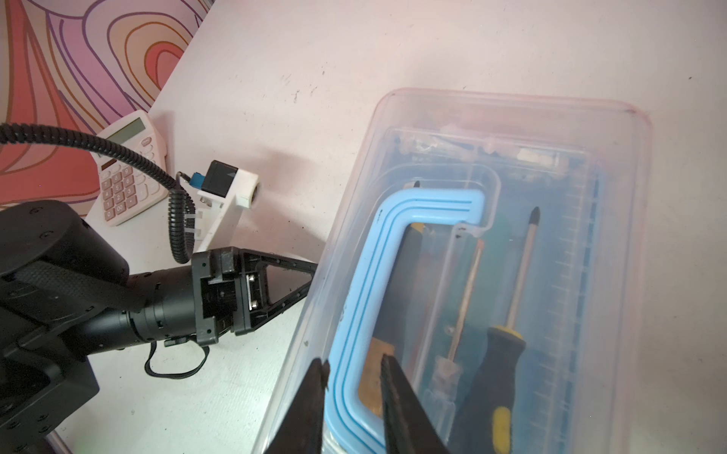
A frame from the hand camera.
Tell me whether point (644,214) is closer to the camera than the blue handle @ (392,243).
No.
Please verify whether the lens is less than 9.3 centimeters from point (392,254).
No.
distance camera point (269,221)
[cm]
Depth: 31.7 centimeters.
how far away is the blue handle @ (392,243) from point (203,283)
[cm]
Approximately 14.4 centimeters.
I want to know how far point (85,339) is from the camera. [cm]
The depth is 19.3 centimeters.
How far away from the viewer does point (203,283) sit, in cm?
Roughly 19.1 centimeters.
